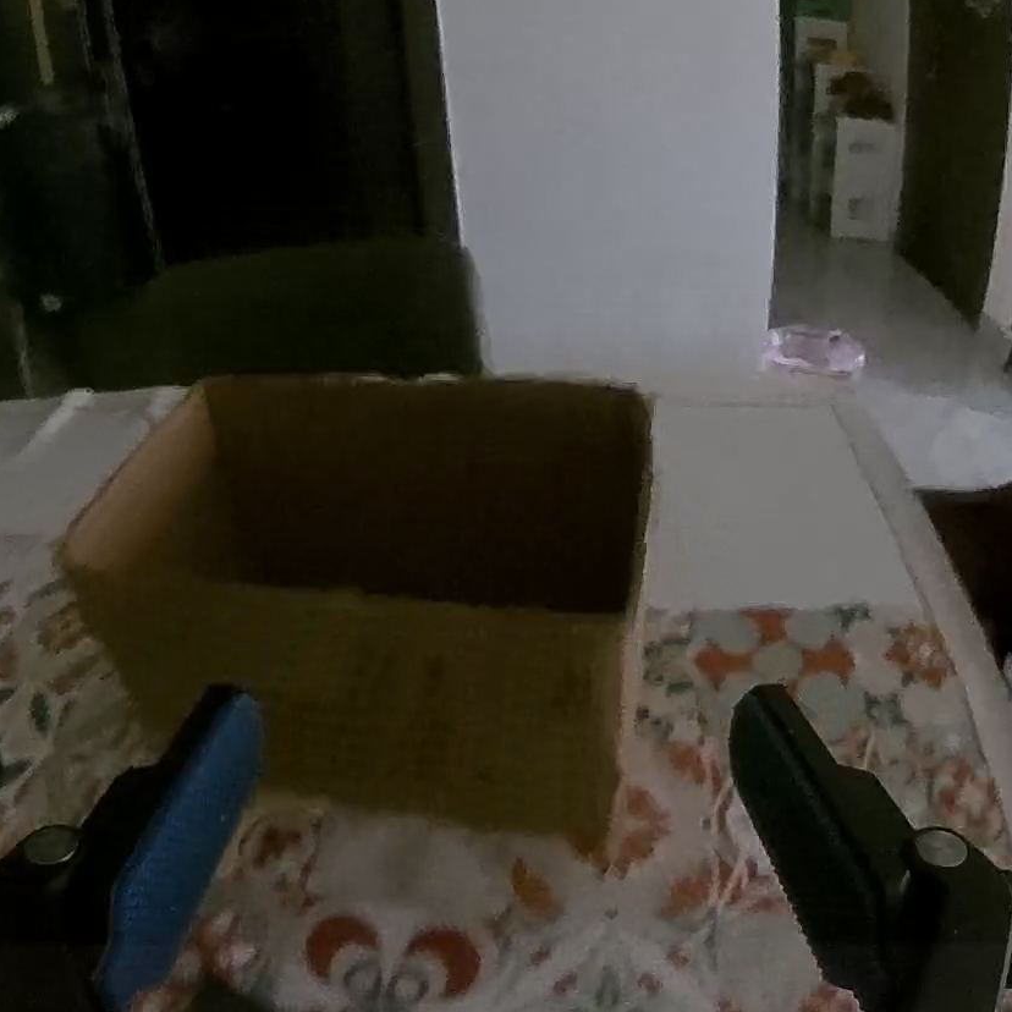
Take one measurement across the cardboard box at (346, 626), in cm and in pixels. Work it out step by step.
Physical size ≈ 20.0 cm
Opposite edges: (335, 798), (364, 379)
Size in pixels = sqrt((364 - 335)^2 + (798 - 379)^2) = 420 px
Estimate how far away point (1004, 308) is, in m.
2.126
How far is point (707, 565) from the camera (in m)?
0.455
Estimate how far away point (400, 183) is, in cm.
146.0
